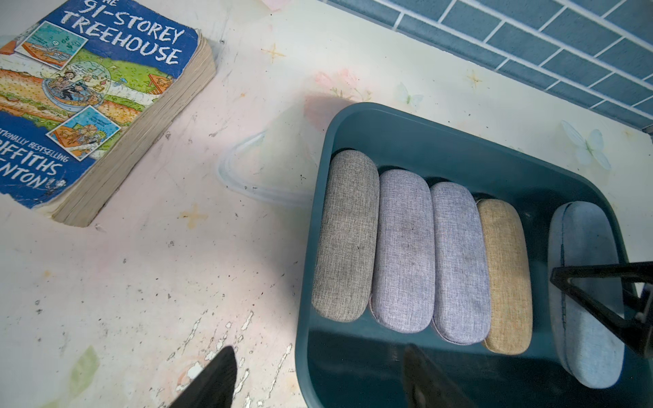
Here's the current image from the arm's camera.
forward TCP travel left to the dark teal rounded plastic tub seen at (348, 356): 8 cm.
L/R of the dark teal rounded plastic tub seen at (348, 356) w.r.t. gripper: Right.
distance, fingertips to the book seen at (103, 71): 28 cm.
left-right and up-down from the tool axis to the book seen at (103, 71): Left by 19 cm, up by 10 cm.
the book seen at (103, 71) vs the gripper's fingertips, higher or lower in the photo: Higher.
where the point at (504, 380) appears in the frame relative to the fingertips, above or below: Below.
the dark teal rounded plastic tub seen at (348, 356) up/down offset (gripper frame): Down by 12 cm.
